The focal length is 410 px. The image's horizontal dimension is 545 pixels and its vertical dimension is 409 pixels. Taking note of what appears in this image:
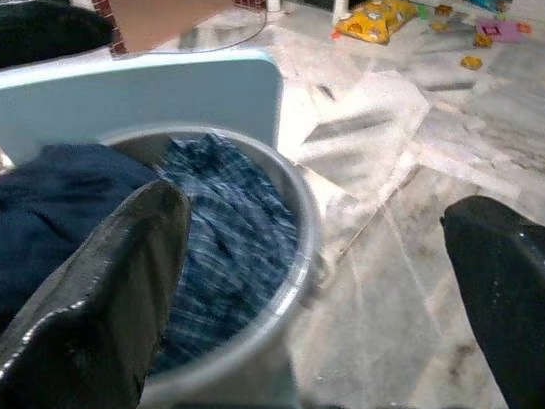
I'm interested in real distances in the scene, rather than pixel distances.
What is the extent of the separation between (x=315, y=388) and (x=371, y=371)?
0.13 m

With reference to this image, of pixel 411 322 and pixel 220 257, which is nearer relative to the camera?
pixel 220 257

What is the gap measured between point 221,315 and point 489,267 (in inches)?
12.79

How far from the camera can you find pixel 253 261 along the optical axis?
0.41 m

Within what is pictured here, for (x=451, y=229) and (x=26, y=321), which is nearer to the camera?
(x=26, y=321)

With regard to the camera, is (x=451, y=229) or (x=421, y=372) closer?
(x=451, y=229)

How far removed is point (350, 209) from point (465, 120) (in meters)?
0.60

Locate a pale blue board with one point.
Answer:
(169, 93)

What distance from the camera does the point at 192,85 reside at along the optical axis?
536mm

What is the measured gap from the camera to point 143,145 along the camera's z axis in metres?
0.52

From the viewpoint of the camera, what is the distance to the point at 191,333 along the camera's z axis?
365mm

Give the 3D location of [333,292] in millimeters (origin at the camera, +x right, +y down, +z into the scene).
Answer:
(155, 223, 1008)

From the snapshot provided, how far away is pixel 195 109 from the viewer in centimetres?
55.6

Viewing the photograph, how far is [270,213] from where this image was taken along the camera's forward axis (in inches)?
18.23

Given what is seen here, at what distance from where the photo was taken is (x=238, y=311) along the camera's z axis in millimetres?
384

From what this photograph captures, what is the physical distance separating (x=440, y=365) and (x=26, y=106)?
0.92m

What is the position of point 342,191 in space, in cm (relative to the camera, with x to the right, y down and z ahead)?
(21.5, -3.9, 121.9)

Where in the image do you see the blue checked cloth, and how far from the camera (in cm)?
(223, 240), 40.4 cm

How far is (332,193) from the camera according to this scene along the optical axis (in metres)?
1.22
